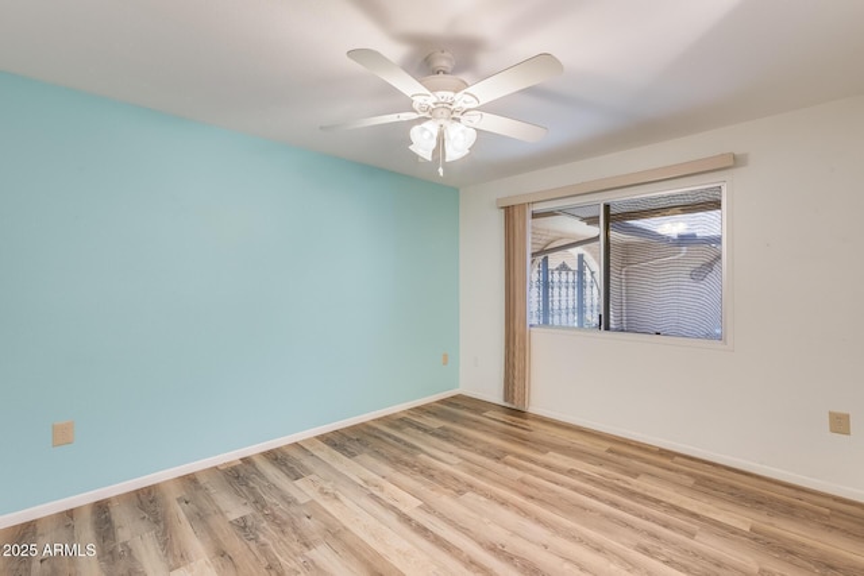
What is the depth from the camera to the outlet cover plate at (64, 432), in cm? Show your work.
Opposite edges: (63, 421), (63, 445)
True size parallel to the image plane ≈ 13.3 cm
Apparent size = 445 - 421 = 24 px
Focal length ≈ 390 px
Depth = focal length * true size / apparent size = 390 * 13.3 / 24 = 216.1 cm
